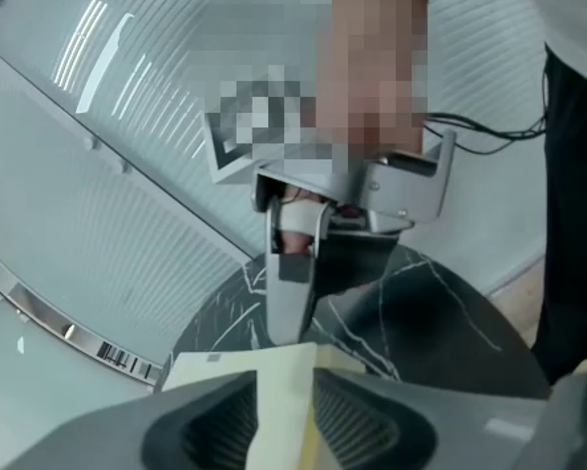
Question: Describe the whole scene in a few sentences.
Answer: A hand-held metal gripper, worked by someone's hand, reaches over a round dark table with white marble-like veins. A pale yellow block-like object is close to the camera, between dark ridged gripper pads. Behind the table are pale, finely ribbed panels, and a person's dark-clothed leg is at the right.

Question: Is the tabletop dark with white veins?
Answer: Yes, it is.

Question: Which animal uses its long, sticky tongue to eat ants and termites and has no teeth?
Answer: The giant anteater does.

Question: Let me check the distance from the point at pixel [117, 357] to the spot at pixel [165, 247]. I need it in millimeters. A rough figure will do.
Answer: ~2079 mm

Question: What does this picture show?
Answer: It shows a close view from a gripper at a pale yellow object by a dark marbled round table, with another hand-held metal gripper across from it.

